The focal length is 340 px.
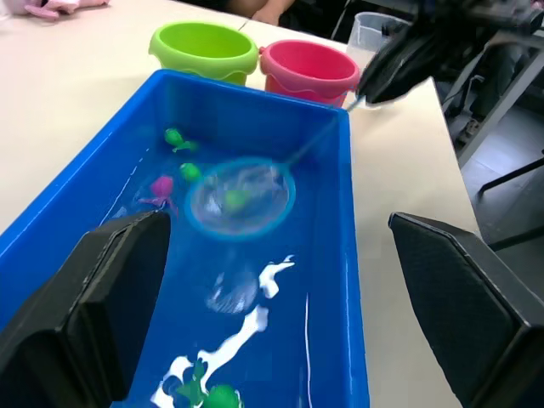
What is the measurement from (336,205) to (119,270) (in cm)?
18.8

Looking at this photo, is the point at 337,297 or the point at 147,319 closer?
the point at 147,319

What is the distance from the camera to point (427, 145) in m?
0.463

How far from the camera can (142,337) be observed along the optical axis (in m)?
0.077

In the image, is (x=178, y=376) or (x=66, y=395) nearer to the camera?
(x=66, y=395)

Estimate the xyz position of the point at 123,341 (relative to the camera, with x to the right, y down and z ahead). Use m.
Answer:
(-0.029, 0.027, 0.066)

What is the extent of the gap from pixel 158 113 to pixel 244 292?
0.616 ft

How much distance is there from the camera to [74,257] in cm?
6.4

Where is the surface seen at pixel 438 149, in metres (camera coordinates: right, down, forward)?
(0.233, -0.076, 0.460)

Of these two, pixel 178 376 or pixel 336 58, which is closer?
pixel 178 376

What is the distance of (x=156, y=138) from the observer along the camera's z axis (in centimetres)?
32.1

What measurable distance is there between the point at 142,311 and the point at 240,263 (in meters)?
0.173

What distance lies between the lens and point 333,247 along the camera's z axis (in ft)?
0.716

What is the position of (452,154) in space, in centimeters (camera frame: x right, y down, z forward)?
(25.2, -6.8, 45.7)

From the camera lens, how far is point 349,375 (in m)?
0.152

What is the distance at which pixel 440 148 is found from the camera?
0.463 meters

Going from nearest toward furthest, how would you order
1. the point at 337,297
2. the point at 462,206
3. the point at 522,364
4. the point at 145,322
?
the point at 522,364
the point at 145,322
the point at 337,297
the point at 462,206

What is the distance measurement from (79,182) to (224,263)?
0.111 m

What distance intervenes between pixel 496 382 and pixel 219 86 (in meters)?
0.298

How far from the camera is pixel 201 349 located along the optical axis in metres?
0.205

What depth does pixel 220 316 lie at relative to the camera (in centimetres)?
22.2

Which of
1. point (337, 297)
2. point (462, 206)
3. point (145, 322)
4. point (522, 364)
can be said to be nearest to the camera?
point (522, 364)

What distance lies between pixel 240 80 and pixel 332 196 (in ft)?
0.592
